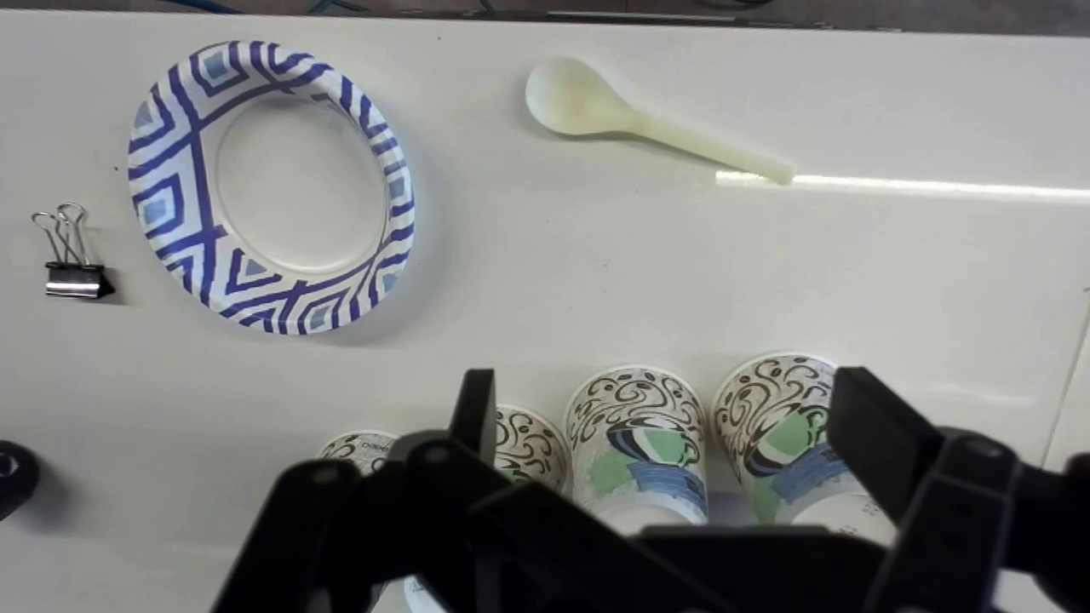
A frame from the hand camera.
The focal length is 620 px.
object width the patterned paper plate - 15.7 cm
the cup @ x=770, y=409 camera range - 32.7 cm
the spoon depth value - 32.4 cm
